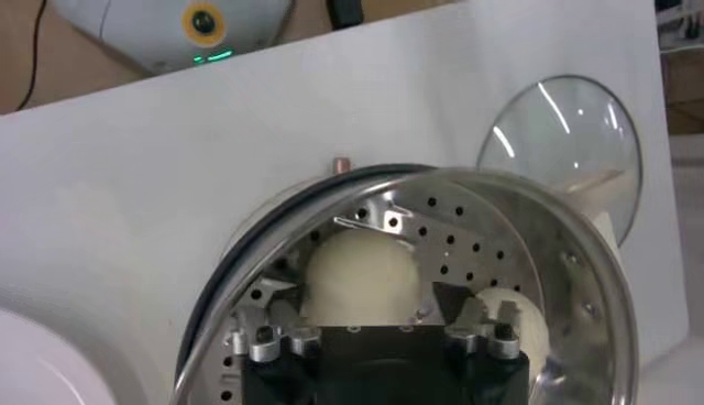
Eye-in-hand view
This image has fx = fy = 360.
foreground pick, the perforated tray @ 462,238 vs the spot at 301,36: the perforated tray @ 462,238
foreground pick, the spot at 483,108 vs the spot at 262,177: the spot at 262,177
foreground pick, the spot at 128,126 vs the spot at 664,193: the spot at 128,126
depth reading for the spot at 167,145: 33.8 centimetres
